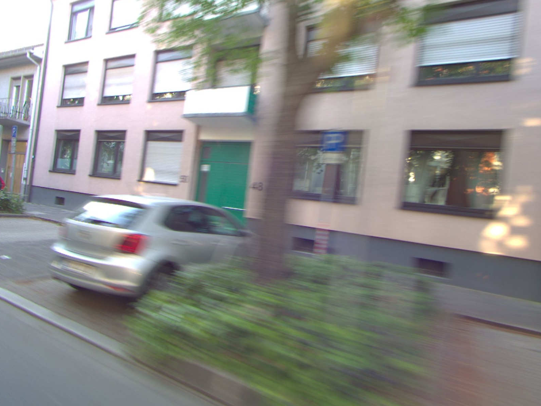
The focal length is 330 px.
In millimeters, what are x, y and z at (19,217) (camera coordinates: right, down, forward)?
(-8922, 509, 12333)

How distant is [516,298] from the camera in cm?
687

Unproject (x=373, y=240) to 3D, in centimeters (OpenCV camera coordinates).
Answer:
(269, 95, 856)

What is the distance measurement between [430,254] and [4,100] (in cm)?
2311

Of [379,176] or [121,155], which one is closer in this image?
[379,176]

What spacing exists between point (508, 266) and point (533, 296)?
729 millimetres

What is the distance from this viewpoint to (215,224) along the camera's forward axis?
5484mm

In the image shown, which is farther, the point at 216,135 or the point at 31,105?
the point at 31,105

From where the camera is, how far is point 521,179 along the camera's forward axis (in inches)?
275

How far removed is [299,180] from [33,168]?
18.5 m

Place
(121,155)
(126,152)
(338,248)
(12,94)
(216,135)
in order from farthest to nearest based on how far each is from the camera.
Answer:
(12,94), (121,155), (126,152), (216,135), (338,248)

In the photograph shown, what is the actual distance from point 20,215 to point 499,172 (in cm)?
1536

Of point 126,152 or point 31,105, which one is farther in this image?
point 31,105

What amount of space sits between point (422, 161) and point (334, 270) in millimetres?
5143

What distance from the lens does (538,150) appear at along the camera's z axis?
22.6 ft

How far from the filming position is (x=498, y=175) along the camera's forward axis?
7.32 m

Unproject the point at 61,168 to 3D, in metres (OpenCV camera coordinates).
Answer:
(-9.86, -1.57, 16.33)

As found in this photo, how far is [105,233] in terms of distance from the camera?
163 inches

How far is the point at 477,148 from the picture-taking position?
25.0 feet

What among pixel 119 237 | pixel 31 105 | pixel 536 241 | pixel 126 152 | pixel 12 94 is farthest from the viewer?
pixel 12 94

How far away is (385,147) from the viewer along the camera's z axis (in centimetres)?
851

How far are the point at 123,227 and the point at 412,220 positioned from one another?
21.6 feet

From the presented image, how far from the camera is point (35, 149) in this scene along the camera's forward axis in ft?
56.7
